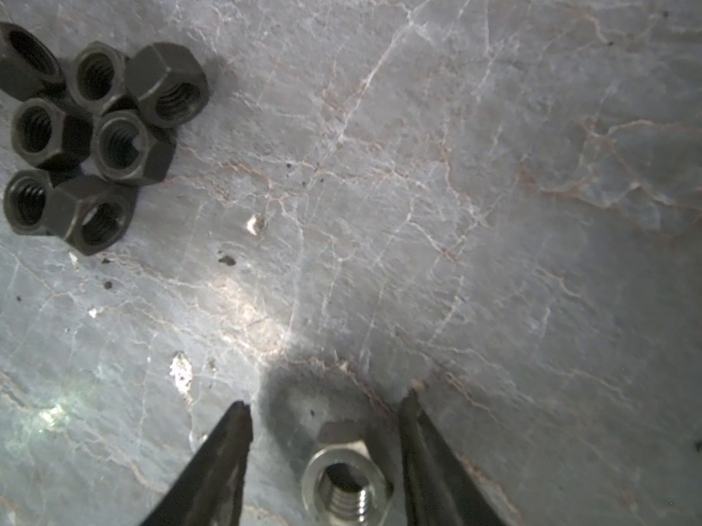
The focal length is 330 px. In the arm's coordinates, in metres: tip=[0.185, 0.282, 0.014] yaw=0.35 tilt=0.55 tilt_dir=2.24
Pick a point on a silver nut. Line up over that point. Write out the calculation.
Silver nut: pixel (346, 484)
Where the gripper would land: (320, 417)
Error right in the image ≈ 0.007 m
Error up in the image ≈ -0.019 m
Image right, in the arm's axes = (cos(yaw), sin(yaw)) = (cos(0.35), sin(0.35)) = (0.939, 0.343)
Image up, in the arm's axes = (-sin(yaw), cos(yaw)) = (-0.343, 0.939)
Move = error right × image right + error up × image up = 0.007 × (0.939, 0.343) + (-0.019) × (-0.343, 0.939) = (0.013, -0.015) m
Target = tip + move = (0.185, 0.282) + (0.013, -0.015) = (0.198, 0.267) m
Distance to move = √(0.013² + (-0.015)²) = 0.01985 m
Lined up before the move (within 0.02 m)? 0.01985 < 0.02, so yes
